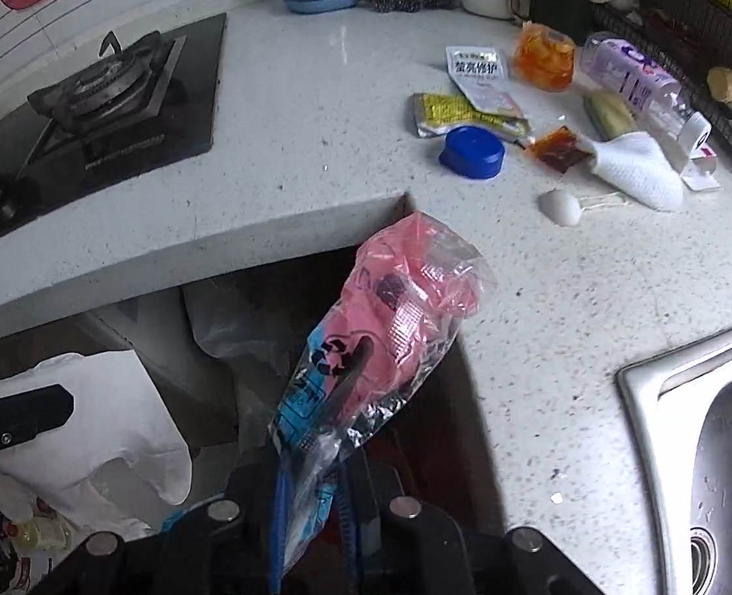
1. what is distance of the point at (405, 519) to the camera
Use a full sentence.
The point at (405, 519) appears at a camera distance of 7.1cm.
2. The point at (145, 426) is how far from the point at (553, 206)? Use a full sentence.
The point at (553, 206) and the point at (145, 426) are 27.8cm apart.
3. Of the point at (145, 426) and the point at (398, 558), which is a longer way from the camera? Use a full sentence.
Depth comparison of the point at (145, 426) and the point at (398, 558): the farther is the point at (145, 426).
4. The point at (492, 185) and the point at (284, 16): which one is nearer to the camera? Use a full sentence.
From the camera's viewpoint, the closer of the point at (492, 185) and the point at (284, 16) is the point at (492, 185).
